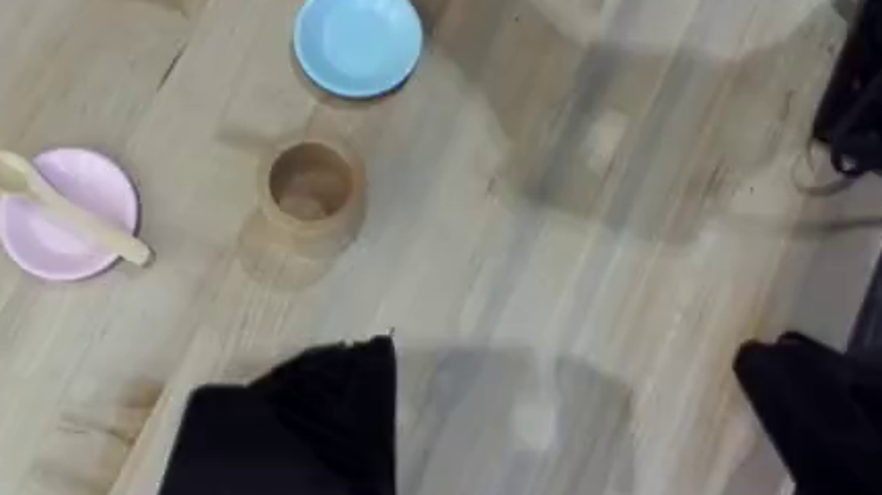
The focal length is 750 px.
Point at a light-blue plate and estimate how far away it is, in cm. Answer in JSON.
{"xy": [358, 23], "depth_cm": 46.8}
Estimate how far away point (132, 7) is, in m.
0.469
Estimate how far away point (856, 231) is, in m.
0.469
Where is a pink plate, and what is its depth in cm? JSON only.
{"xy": [48, 249], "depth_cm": 43.7}
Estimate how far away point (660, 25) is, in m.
0.483
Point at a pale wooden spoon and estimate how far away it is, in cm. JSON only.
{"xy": [13, 177], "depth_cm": 43.4}
